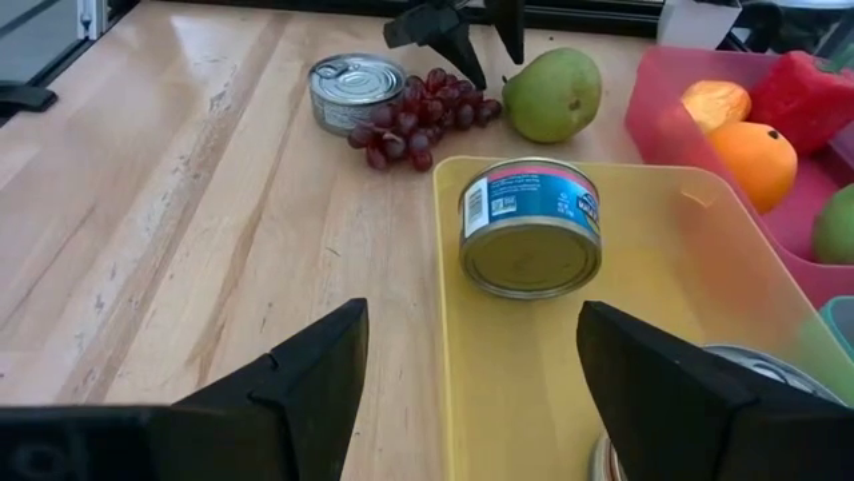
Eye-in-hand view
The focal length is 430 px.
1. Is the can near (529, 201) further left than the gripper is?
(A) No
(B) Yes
A
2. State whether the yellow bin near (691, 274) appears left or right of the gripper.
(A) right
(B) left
A
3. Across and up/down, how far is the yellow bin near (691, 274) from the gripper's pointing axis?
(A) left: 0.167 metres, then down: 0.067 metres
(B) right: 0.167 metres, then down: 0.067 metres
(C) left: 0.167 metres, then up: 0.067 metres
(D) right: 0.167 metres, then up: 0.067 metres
B
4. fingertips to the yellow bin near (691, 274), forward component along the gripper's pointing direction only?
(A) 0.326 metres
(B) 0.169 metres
B
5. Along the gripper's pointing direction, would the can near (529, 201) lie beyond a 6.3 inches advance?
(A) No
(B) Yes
A
